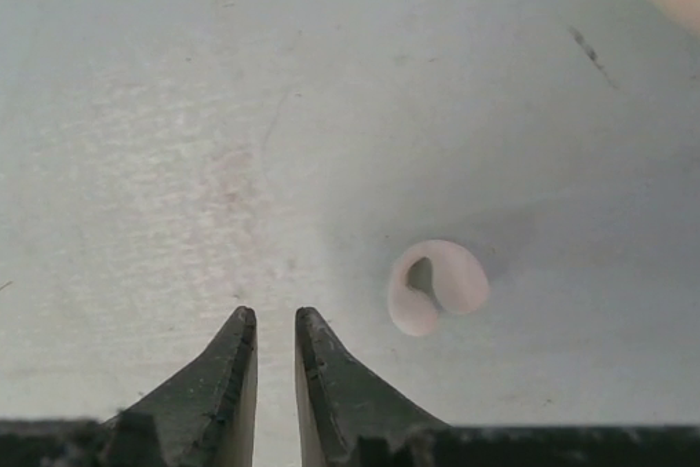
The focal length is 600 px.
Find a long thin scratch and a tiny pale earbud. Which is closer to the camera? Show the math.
Long thin scratch: pixel (6, 285), depth ~ 20.9 cm
Tiny pale earbud: pixel (459, 276), depth ~ 16.1 cm
Depths: 16.1 < 20.9
Answer: tiny pale earbud
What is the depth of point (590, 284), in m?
0.152
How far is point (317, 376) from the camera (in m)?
0.096
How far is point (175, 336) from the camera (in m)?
0.196
